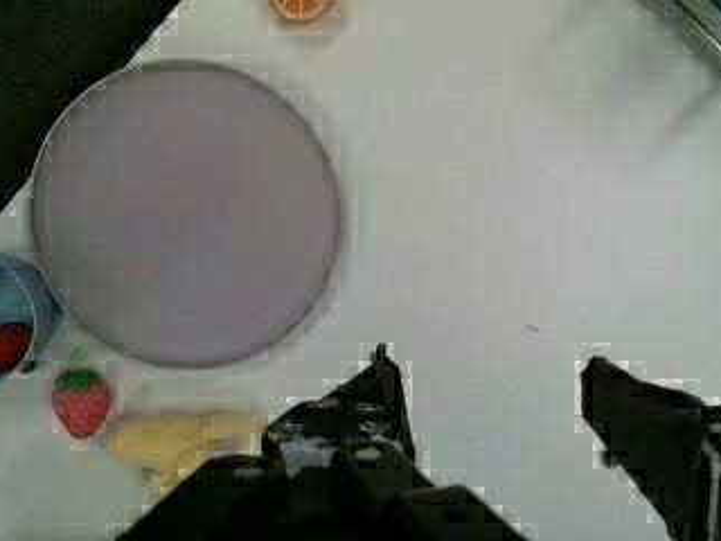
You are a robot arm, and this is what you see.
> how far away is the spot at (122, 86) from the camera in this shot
Its depth is about 20.2 in.
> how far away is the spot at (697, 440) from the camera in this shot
Its depth is about 5.0 in.
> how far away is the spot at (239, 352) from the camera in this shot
Its depth is about 20.9 in.
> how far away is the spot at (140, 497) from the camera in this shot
Its depth is about 21.2 in.
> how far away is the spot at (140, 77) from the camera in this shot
Its depth is about 20.2 in.
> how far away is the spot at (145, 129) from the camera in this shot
Its depth is about 20.3 in.
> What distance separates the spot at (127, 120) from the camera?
I'd estimate 20.2 in.
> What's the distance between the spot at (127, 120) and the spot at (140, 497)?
Around 11.3 in, point to point.
